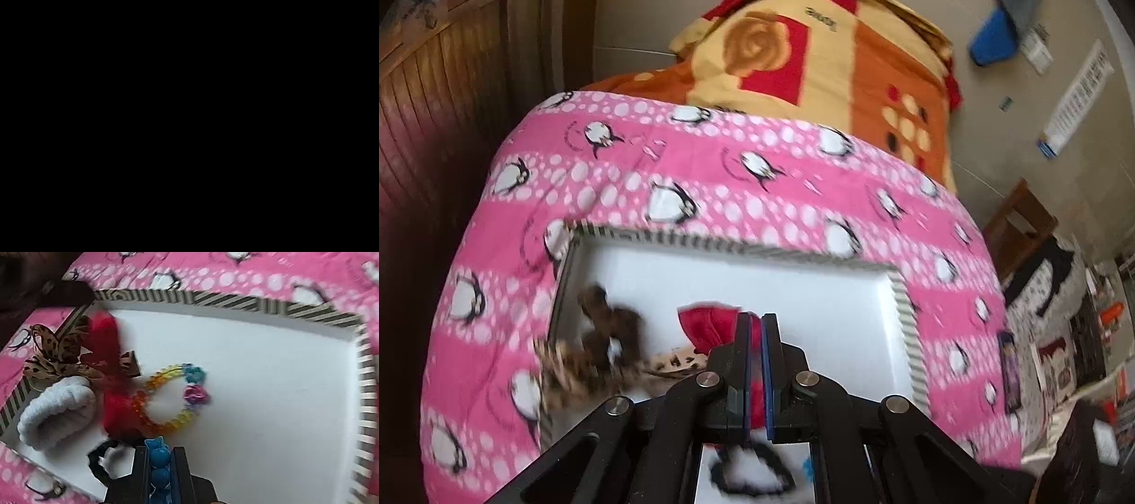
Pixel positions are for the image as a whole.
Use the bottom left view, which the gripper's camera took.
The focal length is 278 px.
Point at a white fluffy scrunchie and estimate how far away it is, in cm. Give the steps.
Location: (56, 412)
Edges: (42, 392), (70, 436)
Apparent size = √((70 - 42)² + (436 - 392)²) = 52 px
Real size ≈ 5.0 cm
Depth = focal length · real size / apparent size = 278 · 5.0 / 52 = 26.7 cm
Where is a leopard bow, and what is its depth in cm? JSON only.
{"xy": [54, 354], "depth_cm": 27.9}
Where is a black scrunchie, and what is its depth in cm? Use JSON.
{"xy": [106, 462], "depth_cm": 23.5}
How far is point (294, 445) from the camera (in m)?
0.197
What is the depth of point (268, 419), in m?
0.217
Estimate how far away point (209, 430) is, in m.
0.227
